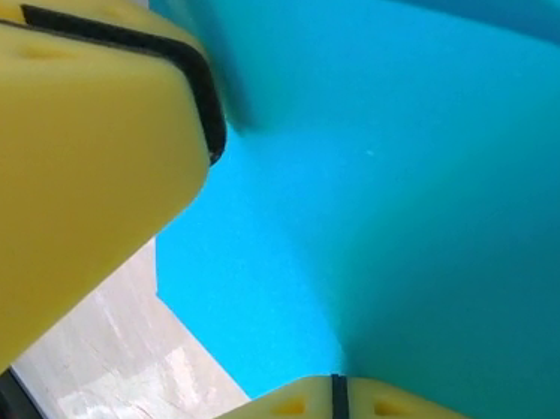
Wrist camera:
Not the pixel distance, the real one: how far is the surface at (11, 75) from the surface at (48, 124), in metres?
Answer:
0.005 metres.
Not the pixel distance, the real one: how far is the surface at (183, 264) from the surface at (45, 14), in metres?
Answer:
0.065 metres.
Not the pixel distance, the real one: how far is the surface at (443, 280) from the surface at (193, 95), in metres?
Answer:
0.035 metres.
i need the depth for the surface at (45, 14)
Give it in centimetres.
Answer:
6.8 centimetres.
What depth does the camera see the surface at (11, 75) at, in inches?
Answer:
2.0 inches.
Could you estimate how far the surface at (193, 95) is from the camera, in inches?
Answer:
2.6 inches.
